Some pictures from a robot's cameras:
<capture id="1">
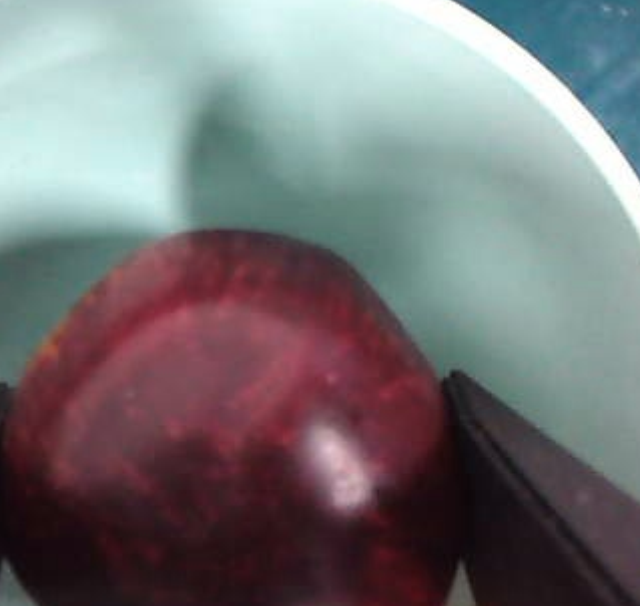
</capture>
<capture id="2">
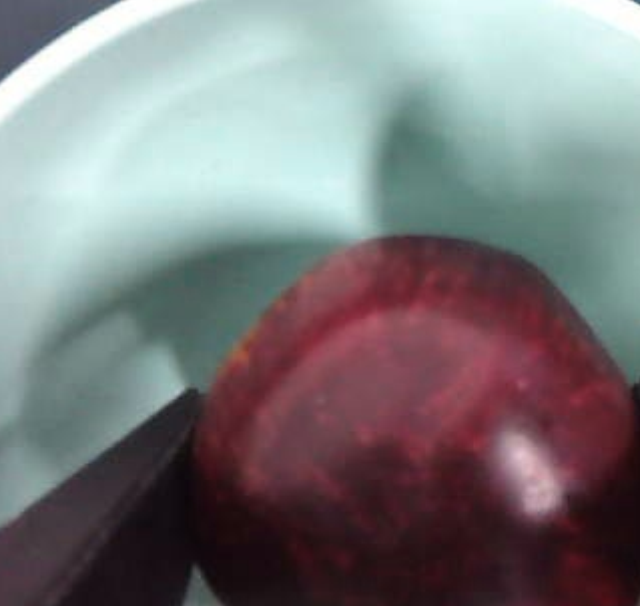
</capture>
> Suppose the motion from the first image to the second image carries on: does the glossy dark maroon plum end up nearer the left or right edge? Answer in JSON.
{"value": "right"}
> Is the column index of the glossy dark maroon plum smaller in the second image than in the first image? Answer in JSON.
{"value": "no"}
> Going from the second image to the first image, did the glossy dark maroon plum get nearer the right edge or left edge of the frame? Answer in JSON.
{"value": "left edge"}
